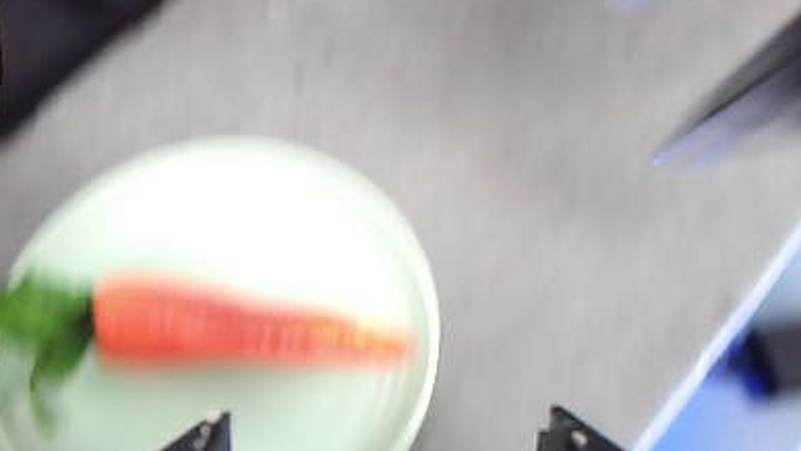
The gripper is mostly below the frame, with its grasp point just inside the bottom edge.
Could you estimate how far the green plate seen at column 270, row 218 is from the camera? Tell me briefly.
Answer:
Looks like 477 millimetres.
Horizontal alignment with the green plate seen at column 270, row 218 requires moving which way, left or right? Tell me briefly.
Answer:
Left for the green plate seen at column 270, row 218.
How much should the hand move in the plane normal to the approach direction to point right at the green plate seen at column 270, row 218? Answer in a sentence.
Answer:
Move 60 millimetres to the left and 79 millimetres down.
